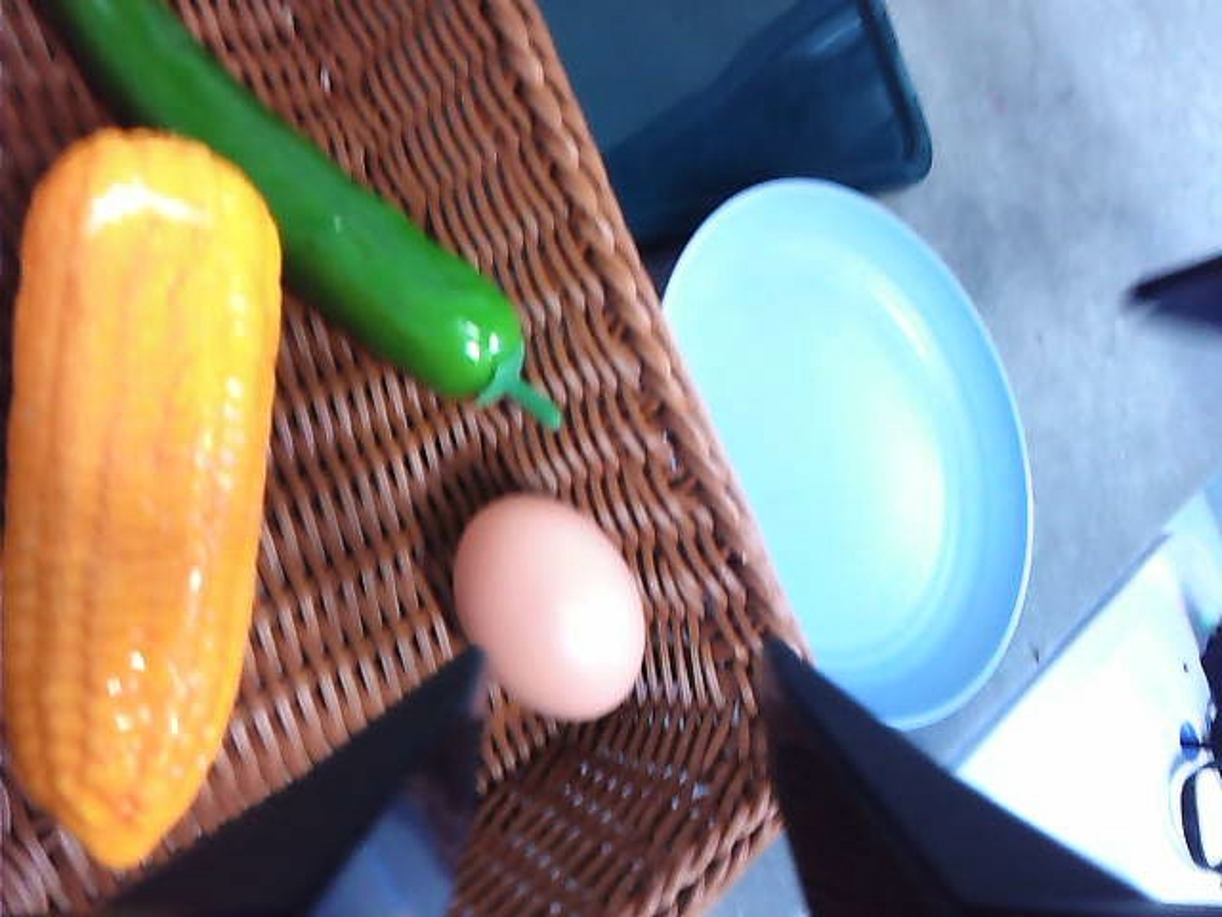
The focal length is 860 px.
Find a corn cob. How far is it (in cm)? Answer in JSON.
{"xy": [136, 480], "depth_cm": 15.9}
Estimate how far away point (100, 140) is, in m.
0.17
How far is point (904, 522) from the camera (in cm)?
36.0
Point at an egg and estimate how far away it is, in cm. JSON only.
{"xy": [550, 606], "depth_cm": 21.0}
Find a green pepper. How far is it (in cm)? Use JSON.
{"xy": [325, 239], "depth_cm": 20.8}
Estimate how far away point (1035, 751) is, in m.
0.38
